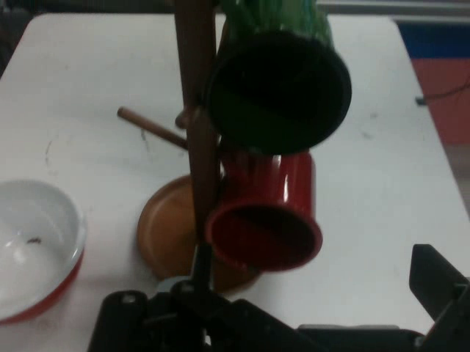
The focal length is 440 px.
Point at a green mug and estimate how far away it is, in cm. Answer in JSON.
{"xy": [277, 97], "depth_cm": 33.9}
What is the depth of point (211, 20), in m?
0.266
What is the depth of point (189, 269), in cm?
42.8
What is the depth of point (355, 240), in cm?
47.4
